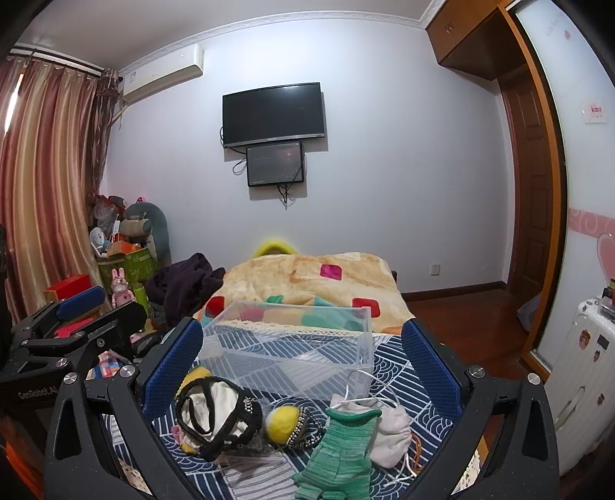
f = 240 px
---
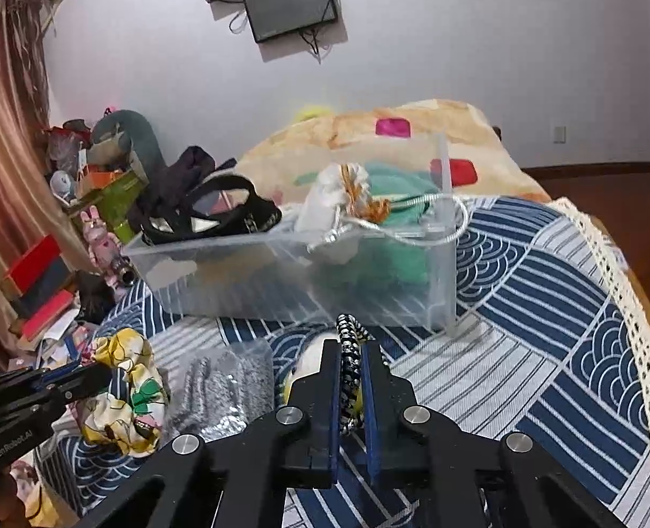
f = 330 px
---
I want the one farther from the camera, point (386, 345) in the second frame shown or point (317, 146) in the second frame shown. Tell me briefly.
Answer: That's point (317, 146) in the second frame shown.
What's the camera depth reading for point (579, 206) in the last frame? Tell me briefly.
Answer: The depth is 1211 millimetres.
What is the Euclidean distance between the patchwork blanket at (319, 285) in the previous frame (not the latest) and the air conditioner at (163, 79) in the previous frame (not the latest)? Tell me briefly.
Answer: Around 2093 millimetres.
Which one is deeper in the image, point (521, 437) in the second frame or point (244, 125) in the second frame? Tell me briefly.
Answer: Point (244, 125) in the second frame.
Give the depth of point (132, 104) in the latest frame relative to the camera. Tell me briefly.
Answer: Approximately 1533 millimetres.
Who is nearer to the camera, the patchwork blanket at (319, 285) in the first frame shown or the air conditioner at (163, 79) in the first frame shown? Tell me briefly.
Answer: Going with the patchwork blanket.
